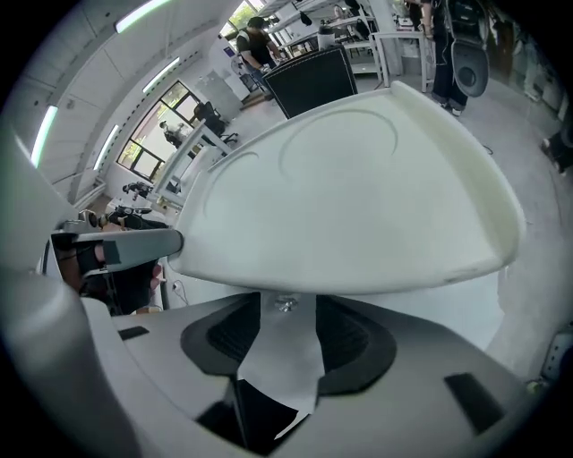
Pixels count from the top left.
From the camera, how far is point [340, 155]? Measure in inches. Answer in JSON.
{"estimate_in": 2.8}
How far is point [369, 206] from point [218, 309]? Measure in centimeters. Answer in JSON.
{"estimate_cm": 9.0}
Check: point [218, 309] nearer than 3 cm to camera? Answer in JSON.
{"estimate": false}
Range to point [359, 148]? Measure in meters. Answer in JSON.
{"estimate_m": 0.066}
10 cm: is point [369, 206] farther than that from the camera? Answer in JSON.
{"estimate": false}
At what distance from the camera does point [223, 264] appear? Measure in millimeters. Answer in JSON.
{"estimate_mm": 83}
